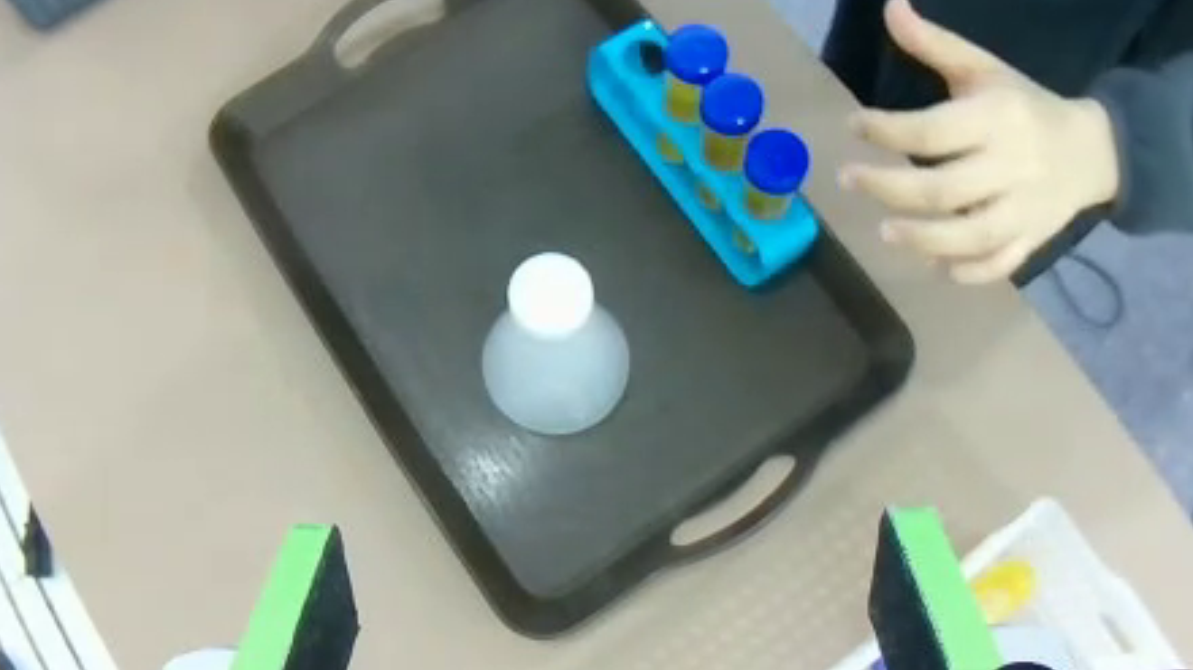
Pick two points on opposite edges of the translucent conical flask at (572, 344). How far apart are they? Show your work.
Actual span ~ 7.8 cm
Edges: (483, 344), (627, 344)
Apparent span = 627 - 483 = 144 px
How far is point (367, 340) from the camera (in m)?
0.577
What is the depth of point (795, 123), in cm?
63.7
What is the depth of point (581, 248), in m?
0.598
